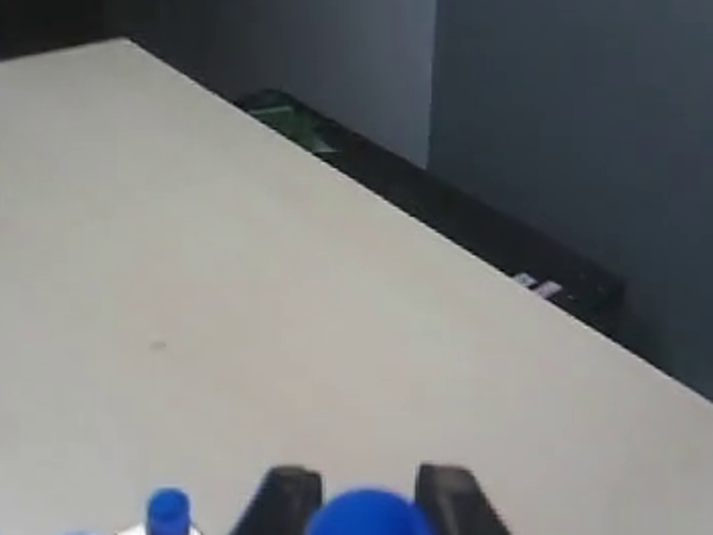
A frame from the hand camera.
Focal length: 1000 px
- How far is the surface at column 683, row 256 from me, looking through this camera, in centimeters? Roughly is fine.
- 87 cm
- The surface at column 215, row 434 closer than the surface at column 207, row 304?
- Yep
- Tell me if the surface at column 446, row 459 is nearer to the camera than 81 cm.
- Yep
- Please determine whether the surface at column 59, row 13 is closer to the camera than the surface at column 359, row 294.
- Nope
